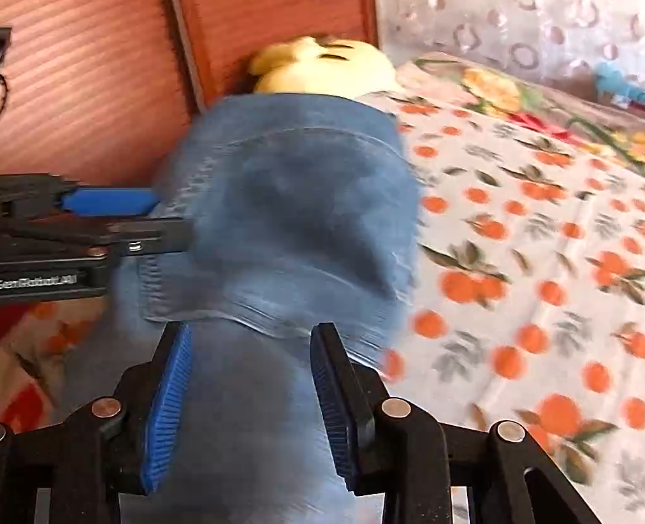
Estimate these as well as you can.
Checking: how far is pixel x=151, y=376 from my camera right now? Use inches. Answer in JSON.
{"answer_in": 3.5}
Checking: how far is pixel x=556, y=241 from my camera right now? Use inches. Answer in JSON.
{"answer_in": 9.1}
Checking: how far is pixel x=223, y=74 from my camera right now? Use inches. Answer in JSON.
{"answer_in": 28.8}
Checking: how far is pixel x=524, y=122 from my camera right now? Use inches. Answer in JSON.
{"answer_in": 35.7}
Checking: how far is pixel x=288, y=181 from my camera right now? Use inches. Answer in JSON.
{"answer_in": 7.5}
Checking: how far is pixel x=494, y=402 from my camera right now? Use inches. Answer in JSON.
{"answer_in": 6.3}
